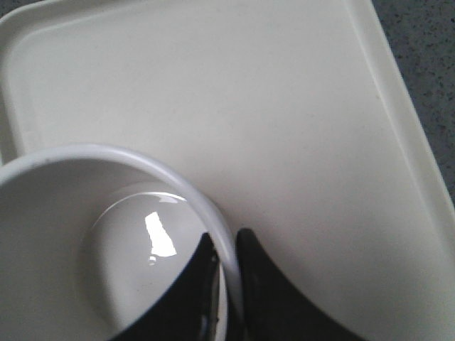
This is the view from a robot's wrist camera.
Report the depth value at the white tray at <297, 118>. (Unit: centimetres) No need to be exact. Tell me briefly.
Depth: 20 cm.
